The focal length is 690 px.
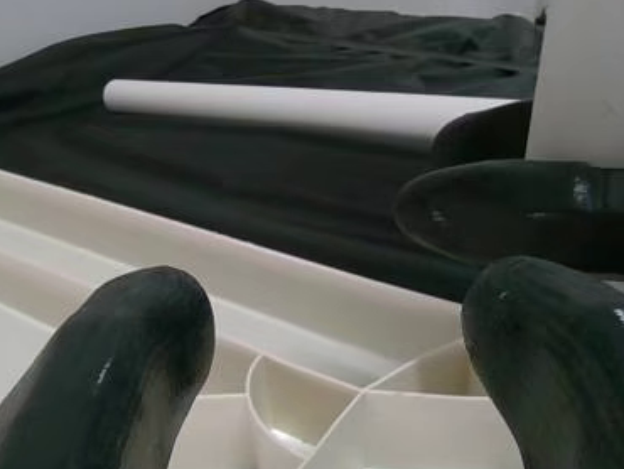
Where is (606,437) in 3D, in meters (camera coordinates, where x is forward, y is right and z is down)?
(0.064, 0.028, 0.019)

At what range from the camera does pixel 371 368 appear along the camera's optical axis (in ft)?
0.813

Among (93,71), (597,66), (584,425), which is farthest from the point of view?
(93,71)

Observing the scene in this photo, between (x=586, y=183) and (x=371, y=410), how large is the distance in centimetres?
9.0

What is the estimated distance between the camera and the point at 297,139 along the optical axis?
44.4 centimetres

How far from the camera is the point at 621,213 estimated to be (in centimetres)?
17.0

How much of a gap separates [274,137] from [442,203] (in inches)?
10.53

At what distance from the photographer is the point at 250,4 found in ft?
2.399

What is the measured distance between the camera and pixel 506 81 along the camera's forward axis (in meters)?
0.513

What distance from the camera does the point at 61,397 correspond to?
6.4 centimetres

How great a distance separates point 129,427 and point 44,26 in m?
0.590

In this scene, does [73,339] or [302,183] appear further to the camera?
[302,183]

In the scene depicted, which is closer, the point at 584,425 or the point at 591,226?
the point at 584,425

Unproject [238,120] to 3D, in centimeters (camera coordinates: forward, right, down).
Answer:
(46.2, -4.9, -7.6)

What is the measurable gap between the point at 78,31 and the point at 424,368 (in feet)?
1.671

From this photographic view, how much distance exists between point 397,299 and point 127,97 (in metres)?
0.325

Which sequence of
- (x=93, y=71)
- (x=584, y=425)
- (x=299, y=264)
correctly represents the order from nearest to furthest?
(x=584, y=425) → (x=299, y=264) → (x=93, y=71)

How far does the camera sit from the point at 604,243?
17.4 cm

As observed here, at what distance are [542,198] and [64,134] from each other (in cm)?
37.6

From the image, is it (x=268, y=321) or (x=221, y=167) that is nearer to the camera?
(x=268, y=321)

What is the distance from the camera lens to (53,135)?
471mm

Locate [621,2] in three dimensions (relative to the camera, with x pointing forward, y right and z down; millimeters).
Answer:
(165, 73, -55)

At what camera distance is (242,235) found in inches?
13.58
